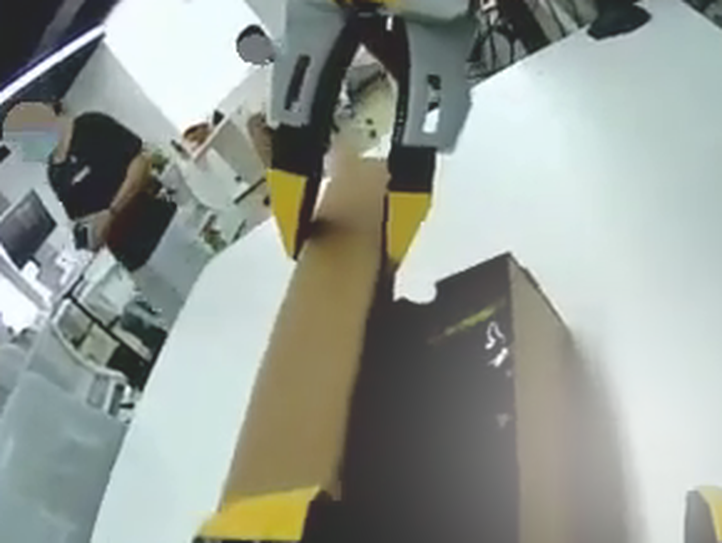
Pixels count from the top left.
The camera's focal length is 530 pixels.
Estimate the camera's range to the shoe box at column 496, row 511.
25.3 centimetres
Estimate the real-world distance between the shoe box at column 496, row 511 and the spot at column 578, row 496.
6.4 centimetres
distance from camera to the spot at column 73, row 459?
92.6 centimetres
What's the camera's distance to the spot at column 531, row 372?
29.3 centimetres
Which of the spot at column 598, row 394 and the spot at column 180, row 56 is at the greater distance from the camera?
The spot at column 180, row 56
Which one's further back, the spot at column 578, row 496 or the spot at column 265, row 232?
The spot at column 265, row 232
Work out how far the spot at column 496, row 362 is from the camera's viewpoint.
32.4 centimetres
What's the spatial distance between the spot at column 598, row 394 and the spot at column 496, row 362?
7.7 centimetres
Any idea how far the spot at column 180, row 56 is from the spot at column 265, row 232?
526.8 centimetres
